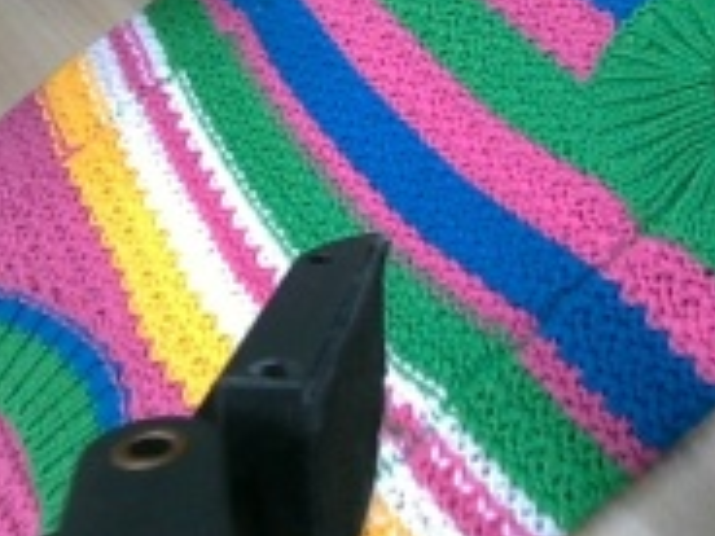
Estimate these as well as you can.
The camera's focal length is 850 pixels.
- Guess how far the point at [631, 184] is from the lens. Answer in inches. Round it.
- Maybe 6 inches.
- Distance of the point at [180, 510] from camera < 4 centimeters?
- no
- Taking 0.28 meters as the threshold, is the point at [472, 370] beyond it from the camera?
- no
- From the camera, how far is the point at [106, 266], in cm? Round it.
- Looks like 19 centimeters.
